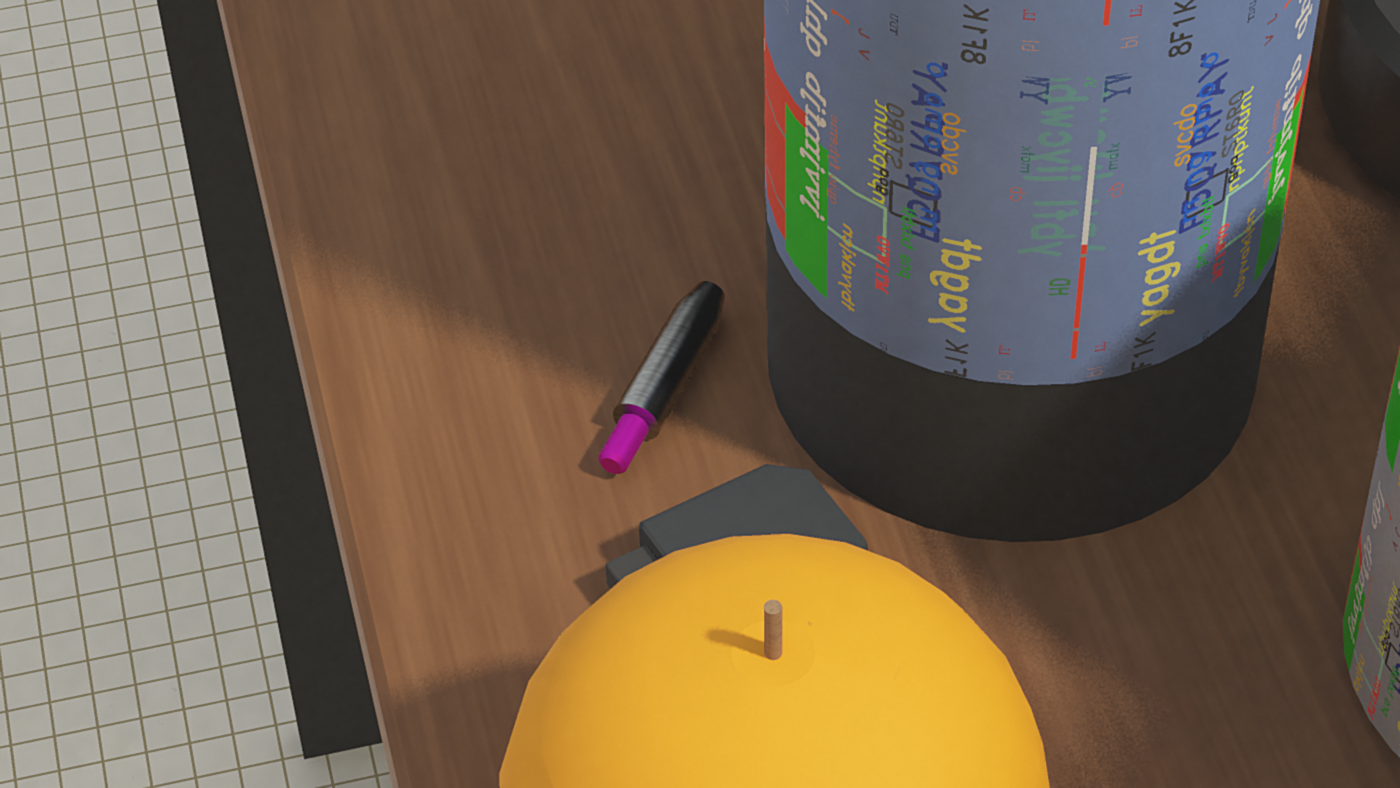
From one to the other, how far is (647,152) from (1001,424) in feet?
0.389

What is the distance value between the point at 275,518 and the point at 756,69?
863 millimetres

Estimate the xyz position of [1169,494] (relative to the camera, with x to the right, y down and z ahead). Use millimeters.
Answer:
(81, 17, 543)

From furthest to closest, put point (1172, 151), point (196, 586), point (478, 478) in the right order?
1. point (196, 586)
2. point (478, 478)
3. point (1172, 151)

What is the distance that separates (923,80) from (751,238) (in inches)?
4.95

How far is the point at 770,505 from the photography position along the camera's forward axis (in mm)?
533

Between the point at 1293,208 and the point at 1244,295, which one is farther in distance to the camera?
the point at 1293,208

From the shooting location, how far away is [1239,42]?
0.468m

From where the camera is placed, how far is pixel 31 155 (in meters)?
1.890

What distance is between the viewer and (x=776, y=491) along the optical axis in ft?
1.754

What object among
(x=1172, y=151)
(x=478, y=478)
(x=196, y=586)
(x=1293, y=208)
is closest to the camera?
(x=1172, y=151)

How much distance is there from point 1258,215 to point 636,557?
11.7 centimetres

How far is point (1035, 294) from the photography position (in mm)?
496

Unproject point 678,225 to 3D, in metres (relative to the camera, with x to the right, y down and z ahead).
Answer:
(-0.004, -0.032, 0.594)

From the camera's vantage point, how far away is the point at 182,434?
5.700 ft

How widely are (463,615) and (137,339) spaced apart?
1.286 m

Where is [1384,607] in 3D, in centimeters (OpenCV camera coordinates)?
(10.6, 3.3, 49.0)

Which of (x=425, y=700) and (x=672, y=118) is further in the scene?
(x=672, y=118)

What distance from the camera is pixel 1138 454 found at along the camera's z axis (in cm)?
53.0

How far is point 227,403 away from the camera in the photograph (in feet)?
5.748

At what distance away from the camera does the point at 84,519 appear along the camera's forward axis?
66.84 inches

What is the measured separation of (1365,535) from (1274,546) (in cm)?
4.2

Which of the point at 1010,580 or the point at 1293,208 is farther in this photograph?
the point at 1293,208
